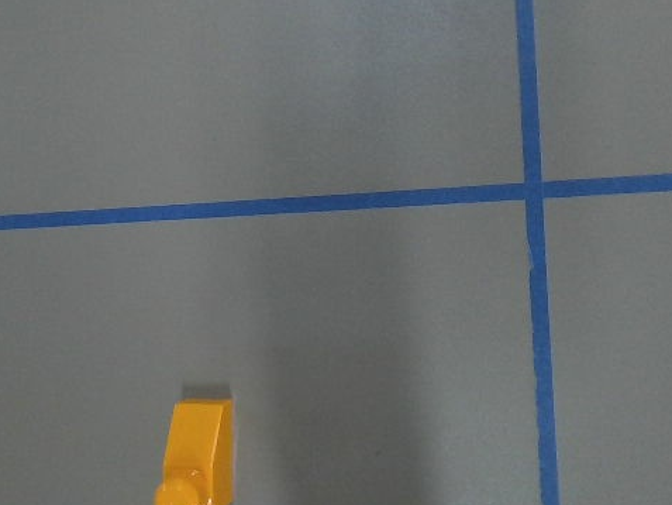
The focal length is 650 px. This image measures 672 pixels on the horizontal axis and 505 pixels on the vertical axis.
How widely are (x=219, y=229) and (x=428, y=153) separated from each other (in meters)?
0.14

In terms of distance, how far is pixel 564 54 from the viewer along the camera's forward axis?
386mm

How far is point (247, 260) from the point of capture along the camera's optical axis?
0.41 meters

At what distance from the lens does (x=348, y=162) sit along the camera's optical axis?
0.41 metres

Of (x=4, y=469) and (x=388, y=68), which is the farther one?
(x=4, y=469)

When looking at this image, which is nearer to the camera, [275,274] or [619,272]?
[619,272]

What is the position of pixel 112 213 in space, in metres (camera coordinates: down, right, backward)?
(-0.026, -0.149, -0.429)

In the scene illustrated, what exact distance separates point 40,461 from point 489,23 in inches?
15.91

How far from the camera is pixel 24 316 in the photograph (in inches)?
17.19

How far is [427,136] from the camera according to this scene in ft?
1.30

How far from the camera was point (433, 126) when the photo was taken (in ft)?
1.30

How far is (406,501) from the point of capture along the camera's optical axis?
393 millimetres

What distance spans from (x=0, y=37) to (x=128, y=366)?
247mm

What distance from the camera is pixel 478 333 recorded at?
1.279ft

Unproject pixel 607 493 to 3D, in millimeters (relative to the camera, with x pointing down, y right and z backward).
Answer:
(136, 153, -376)

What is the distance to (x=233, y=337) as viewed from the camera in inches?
16.26

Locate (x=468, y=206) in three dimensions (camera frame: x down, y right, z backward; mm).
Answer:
(-27, 79, -393)

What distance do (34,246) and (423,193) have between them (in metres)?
0.26

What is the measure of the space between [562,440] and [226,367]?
205mm

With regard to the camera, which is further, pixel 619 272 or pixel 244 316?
pixel 244 316

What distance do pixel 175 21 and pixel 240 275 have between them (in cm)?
17.4
